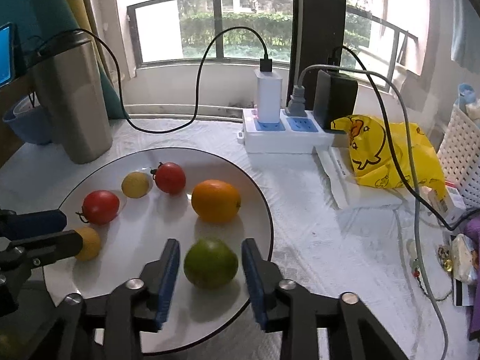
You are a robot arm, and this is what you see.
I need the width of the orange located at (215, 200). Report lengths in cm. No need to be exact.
4 centimetres.
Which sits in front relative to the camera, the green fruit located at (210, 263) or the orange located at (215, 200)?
The green fruit.
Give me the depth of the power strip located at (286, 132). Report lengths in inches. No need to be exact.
9 inches.
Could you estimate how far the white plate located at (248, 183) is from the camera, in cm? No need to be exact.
16 centimetres.
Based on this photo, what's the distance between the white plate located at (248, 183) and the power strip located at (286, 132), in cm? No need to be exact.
10 centimetres.
